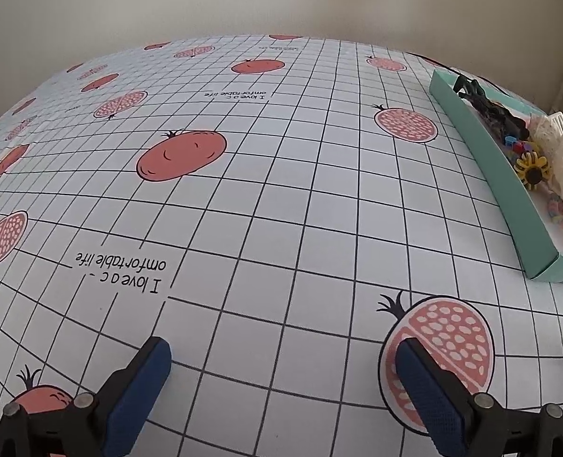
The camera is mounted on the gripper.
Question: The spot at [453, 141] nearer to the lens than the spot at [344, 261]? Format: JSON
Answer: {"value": false}

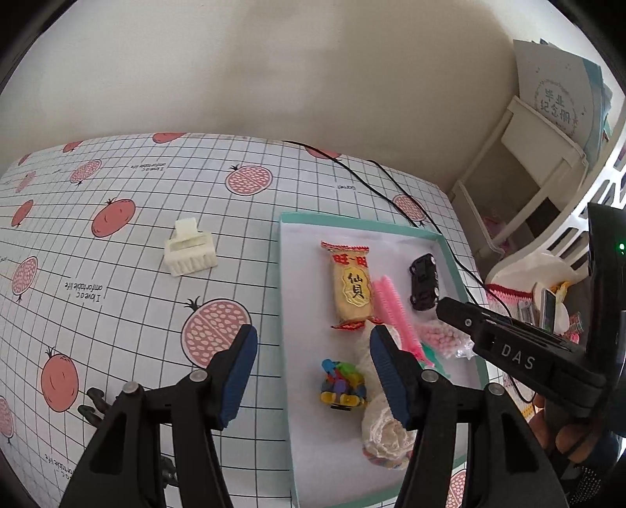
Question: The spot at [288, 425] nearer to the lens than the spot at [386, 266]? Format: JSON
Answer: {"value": true}

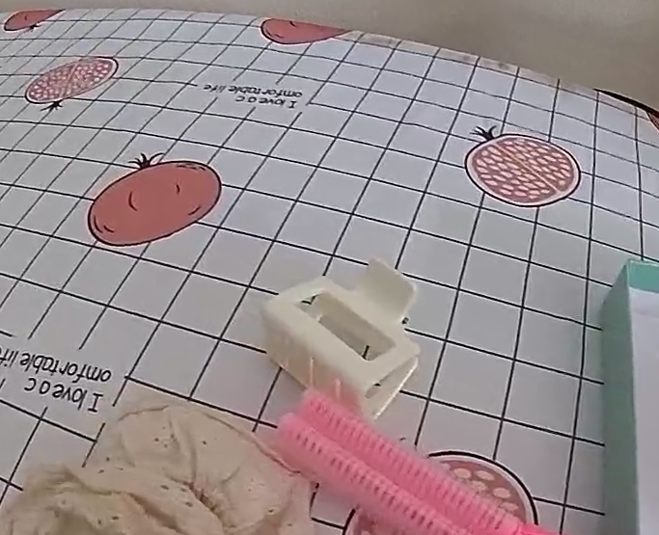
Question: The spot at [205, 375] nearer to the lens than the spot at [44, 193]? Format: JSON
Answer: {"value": true}

